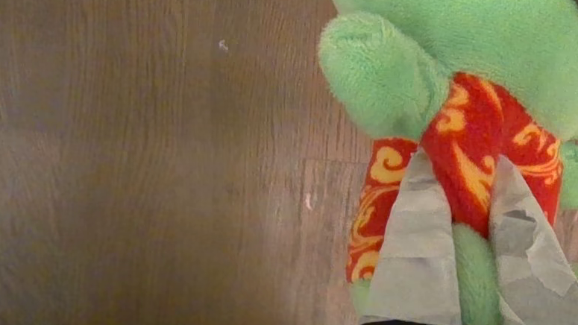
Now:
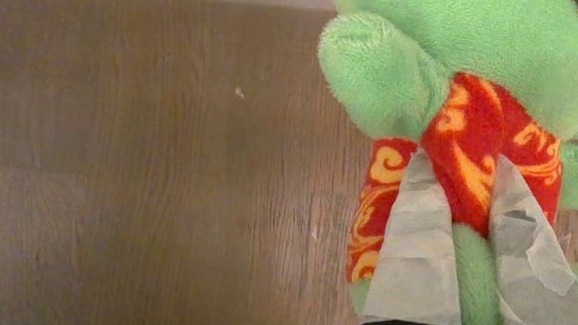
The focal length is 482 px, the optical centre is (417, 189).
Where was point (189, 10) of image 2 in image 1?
out of view
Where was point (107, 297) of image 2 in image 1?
[89, 264]
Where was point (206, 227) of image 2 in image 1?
[192, 192]
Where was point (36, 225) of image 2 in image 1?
[8, 187]
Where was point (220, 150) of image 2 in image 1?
[204, 110]
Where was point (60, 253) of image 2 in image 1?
[36, 217]
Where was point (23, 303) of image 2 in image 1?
[1, 269]
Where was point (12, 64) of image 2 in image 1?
out of view
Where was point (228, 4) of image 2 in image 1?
out of view
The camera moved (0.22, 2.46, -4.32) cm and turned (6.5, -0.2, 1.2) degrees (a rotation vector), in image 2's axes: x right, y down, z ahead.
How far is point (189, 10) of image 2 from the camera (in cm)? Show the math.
Match in image 1: out of view, so can't triangulate
Estimated depth ≈ 59.1 cm
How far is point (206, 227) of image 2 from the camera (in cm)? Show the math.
Match in image 1: (192, 192)
Lens distortion: small
Without the rotation = (192, 192) rotated by (-6.5, 0.2, -1.2) degrees = (193, 252)
Parallax in y = 252 − 227 = 25 px
Pixels from centre = 252 − 189 = 63 px
Depth = (focal length × move down − pixels from centre × move ahead) / parallax = (482 × 2.46 − 63 × (-4.32)) / 25 = (1185.72 − (-272.16)) / 25 = 1457.88 / 25 = 58.3 cm
